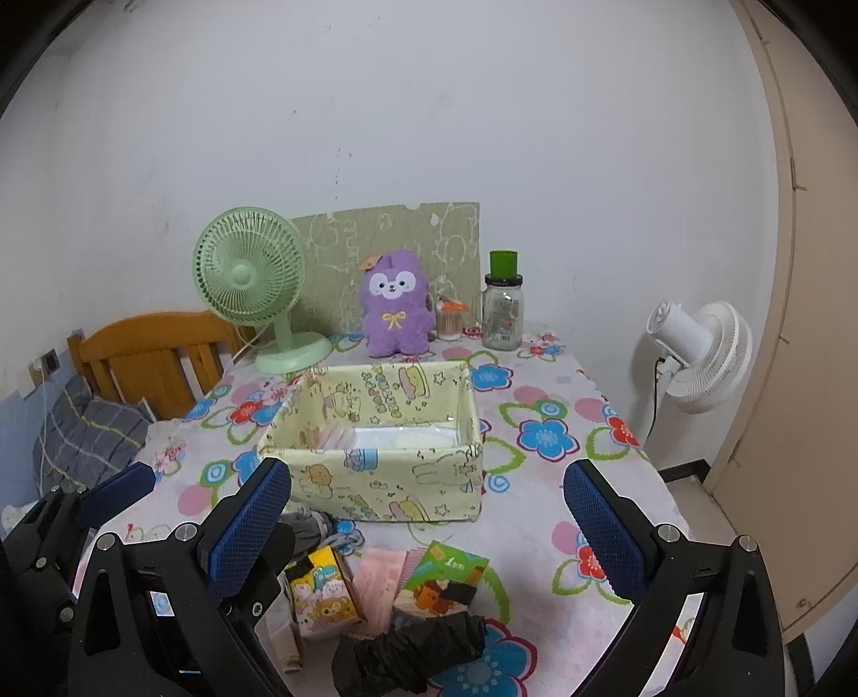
Question: In this photo, which edge of the green packet seen at (445,574) faces toward the white floor fan seen at (697,354): left or right?
A: right
B: left
Answer: A

Question: Hit the white floor fan seen at (697,354) sideways toward the nearest side edge of the frame. Which way is that, right or left?
A: left
B: right
Answer: B

Question: Advising a photographer using on-camera flash on two matching objects: which risks being underexposed, the yellow cartoon tissue pack seen at (322,590) or the purple plush seen at (394,306)?
A: the purple plush
B: the yellow cartoon tissue pack
Answer: A

Question: Considering only the yellow cartoon tissue pack seen at (322,590) and the white floor fan seen at (697,354), is the yellow cartoon tissue pack seen at (322,590) in the background or the foreground?
A: the background
B: the foreground
Answer: B

Question: Moving your eyes downward from the top of the picture, which do you hit first: the yellow cartoon tissue pack seen at (322,590) or the purple plush seen at (394,306)?
A: the yellow cartoon tissue pack
B: the purple plush
Answer: B

